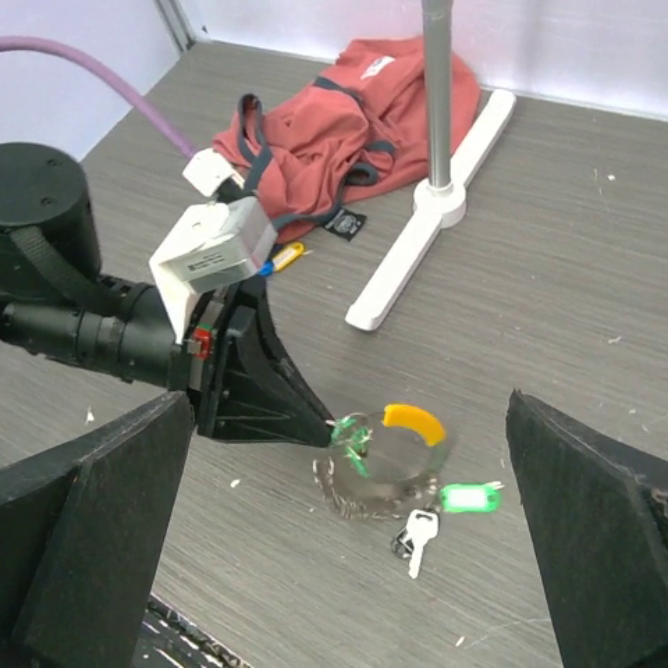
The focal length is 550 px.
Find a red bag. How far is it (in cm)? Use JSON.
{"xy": [344, 142], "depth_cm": 63.3}
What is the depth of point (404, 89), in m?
0.70
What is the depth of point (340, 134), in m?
0.64
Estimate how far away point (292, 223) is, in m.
0.63
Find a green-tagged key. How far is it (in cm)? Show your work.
Pixel: (459, 497)
Edges: (441, 498), (500, 498)
Size in pixels = 500 - 441 = 59 px
True size ≈ 4.8 cm
Distance from the camera = focal length * true size / size in pixels = 550 * 4.8 / 59 = 44.7 cm
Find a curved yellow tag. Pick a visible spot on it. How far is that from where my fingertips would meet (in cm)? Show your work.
Where the fingertips would meet: at (346, 405), depth ≈ 14.9 cm
Curved yellow tag: at (404, 416), depth ≈ 48.3 cm
Ahead = object depth - fingertip depth = 48.3 - 14.9 = 33.4 cm
Right of the fingertips ≈ 4.6 cm
Down from the fingertips ≈ 5.0 cm
Straight-line distance = sqrt(ahead^2 + right^2 + down^2) = sqrt(33.4^2 + 4.6^2 + 5.0^2) = 34.1 cm
